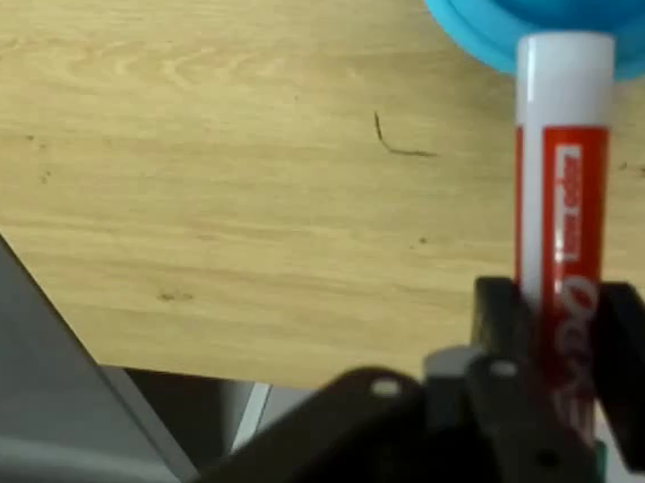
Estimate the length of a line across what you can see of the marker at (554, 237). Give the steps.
True size ~ 1.6 cm
Edge pixels: (516, 235), (602, 240)
Apparent size = sqrt((602 - 516)**2 + (240 - 235)**2) = 86 px
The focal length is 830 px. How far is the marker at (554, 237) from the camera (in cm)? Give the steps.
Depth = focal length * true size / apparent size = 830 * 1.6 / 86 = 15.4 cm
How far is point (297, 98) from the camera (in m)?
0.400
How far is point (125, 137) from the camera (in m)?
0.446
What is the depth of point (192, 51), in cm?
39.0
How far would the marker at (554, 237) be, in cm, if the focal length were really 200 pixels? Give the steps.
Depth = focal length * true size / apparent size = 200 * 1.6 / 86 = 3.7 cm
